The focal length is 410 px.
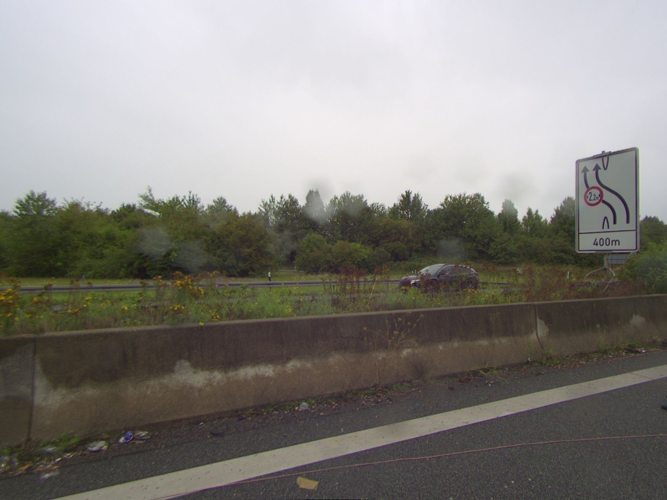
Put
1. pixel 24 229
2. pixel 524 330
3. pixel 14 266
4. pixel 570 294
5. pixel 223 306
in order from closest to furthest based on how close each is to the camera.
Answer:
pixel 223 306 < pixel 524 330 < pixel 570 294 < pixel 24 229 < pixel 14 266

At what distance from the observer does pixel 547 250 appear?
61.3 metres

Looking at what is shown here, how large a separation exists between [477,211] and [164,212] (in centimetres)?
4729

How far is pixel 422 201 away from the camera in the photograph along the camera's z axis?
70.3 metres

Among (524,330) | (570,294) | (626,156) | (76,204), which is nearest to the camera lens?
(524,330)

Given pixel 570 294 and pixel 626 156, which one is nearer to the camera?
pixel 570 294

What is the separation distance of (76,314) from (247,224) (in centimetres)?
3229

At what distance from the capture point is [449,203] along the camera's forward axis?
215ft

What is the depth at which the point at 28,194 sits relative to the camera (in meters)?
35.6

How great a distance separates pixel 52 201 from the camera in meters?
36.4

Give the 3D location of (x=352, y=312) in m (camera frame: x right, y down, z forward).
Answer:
(0.21, 0.68, 4.64)

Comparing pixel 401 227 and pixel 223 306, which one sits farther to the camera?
pixel 401 227

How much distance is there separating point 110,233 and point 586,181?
119 ft

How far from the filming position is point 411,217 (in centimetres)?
6674

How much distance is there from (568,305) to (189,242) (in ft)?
100

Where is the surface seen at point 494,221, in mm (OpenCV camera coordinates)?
(25733, -4421, 65884)

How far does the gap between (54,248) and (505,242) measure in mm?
55620

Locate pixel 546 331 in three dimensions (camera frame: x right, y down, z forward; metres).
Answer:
(3.19, 1.17, 6.14)

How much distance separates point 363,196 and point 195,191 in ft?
102

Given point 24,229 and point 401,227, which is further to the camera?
point 401,227

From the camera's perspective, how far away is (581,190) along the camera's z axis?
29.9ft

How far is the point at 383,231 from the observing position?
6477cm

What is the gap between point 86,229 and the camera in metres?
37.0
